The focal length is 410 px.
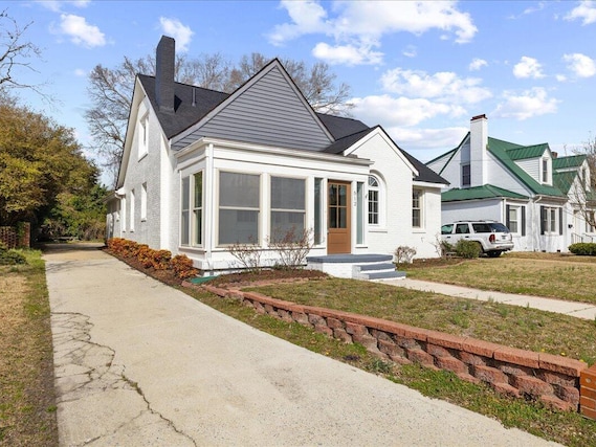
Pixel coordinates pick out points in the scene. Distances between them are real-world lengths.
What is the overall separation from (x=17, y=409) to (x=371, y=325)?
12.1 feet

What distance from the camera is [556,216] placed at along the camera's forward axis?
84.3ft

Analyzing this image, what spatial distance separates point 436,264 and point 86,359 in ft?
40.6

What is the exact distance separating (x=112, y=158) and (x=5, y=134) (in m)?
16.1

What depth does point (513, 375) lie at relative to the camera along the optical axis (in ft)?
12.1

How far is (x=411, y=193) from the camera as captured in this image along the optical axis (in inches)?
608

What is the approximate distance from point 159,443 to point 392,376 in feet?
7.81

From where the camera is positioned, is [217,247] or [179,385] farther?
[217,247]

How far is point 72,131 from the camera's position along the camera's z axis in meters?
25.6

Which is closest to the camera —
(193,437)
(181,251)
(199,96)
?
(193,437)

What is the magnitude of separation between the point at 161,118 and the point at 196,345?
1070cm

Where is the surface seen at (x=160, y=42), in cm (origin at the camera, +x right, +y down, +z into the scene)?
(-533, -703, 1570)

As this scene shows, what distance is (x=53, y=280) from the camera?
11.2 meters

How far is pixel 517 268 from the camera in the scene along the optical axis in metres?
13.1

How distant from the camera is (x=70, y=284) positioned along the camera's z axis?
34.3 feet

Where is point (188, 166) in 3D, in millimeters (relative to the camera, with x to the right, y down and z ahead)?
(-3114, -1600, 11456)

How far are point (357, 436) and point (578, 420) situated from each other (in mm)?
1773

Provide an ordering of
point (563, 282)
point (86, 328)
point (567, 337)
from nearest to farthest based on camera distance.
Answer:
point (567, 337), point (86, 328), point (563, 282)

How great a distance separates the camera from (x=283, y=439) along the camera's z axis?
3.04 m

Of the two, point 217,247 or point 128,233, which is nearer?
point 217,247

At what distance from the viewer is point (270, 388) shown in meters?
3.97

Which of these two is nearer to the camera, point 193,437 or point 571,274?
point 193,437

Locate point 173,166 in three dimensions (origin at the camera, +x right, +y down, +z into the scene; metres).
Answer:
(-4.00, -1.82, 12.99)
